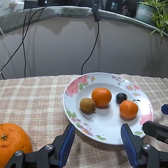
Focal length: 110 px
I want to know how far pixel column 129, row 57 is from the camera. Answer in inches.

Looks like 19 inches.

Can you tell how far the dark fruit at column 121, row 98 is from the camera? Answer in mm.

I'd say 217 millimeters.

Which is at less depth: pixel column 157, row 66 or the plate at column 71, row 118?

The plate at column 71, row 118 is closest.

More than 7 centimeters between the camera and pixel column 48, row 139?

Yes.

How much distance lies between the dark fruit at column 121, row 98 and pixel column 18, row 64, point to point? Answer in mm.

My estimate is 434 millimeters.

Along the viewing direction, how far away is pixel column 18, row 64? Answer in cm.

It's 41 centimeters away.

